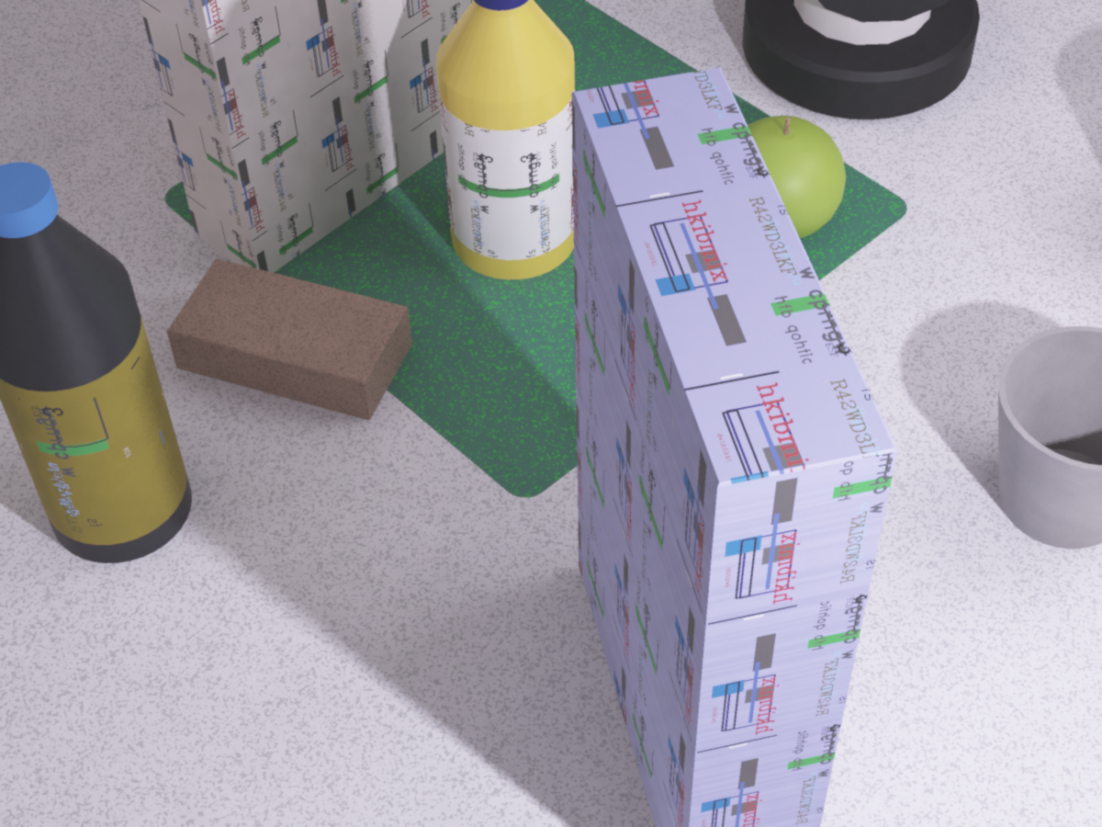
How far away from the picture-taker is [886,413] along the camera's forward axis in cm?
88.2

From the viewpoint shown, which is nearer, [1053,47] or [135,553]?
[135,553]

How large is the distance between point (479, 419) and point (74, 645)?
0.733 feet

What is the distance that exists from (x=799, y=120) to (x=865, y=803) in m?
0.372

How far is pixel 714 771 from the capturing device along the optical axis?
626 millimetres

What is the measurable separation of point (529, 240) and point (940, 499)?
0.825ft

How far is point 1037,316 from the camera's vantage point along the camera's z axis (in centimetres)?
92.2

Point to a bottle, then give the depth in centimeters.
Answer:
[83,383], 73.8 centimeters

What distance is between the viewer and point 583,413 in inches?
28.32

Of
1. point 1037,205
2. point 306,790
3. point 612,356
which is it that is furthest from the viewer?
point 1037,205

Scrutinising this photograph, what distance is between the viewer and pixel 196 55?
0.843 metres

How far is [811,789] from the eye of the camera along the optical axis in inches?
25.76

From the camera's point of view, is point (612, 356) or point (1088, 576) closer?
point (612, 356)

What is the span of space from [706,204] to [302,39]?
368 millimetres

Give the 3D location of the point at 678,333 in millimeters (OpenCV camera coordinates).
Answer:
(38, -24, 534)

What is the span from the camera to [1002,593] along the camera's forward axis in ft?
2.660

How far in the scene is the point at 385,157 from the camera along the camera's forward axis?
0.974 m

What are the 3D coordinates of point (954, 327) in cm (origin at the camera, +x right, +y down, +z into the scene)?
(21.0, -4.5, 91.8)
